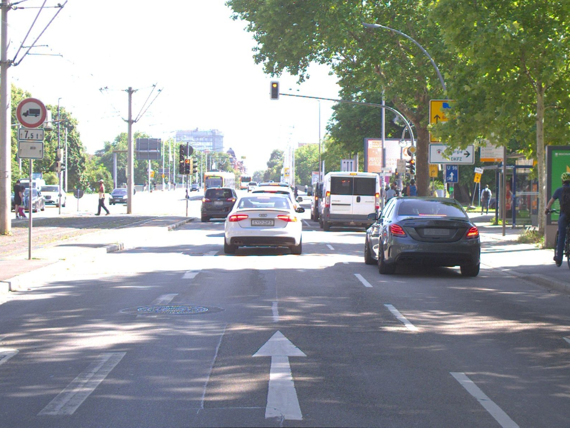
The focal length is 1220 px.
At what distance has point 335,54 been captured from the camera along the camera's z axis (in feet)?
171

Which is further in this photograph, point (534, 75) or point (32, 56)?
point (32, 56)

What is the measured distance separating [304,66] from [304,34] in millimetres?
3031

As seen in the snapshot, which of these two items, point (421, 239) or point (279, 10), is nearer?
point (421, 239)

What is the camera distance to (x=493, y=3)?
31531mm

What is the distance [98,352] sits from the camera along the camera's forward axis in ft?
37.0

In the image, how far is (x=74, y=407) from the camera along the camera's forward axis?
8.52 m

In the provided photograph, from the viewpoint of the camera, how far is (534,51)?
33175mm

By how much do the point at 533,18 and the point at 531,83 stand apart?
5.81 ft

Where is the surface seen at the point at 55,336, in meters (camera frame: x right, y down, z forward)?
(-2.37, 1.26, 12.62)

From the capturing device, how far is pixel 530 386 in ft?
31.5

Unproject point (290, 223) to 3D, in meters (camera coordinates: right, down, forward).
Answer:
(0.13, 0.22, 27.29)

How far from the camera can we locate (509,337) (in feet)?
42.1

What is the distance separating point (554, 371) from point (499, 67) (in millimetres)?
21820

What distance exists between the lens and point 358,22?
1956 inches

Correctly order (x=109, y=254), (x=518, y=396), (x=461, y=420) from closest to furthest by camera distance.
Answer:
1. (x=461, y=420)
2. (x=518, y=396)
3. (x=109, y=254)

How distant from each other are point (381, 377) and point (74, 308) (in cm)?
637

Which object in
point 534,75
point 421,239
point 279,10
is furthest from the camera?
point 279,10

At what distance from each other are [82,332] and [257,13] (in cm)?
4964

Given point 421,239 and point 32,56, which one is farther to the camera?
point 32,56

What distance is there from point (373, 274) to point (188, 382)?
12.2 metres

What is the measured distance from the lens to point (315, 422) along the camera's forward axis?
796 cm

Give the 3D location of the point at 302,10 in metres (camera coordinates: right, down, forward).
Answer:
(0.78, -8.63, 52.29)
